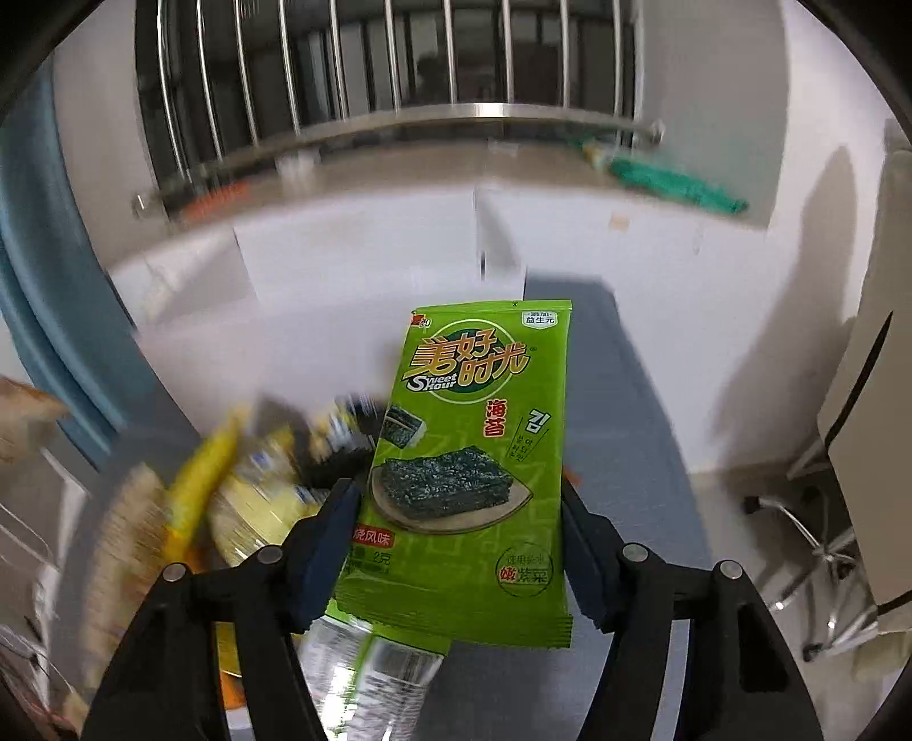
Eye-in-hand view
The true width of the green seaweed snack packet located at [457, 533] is 6.4 cm.
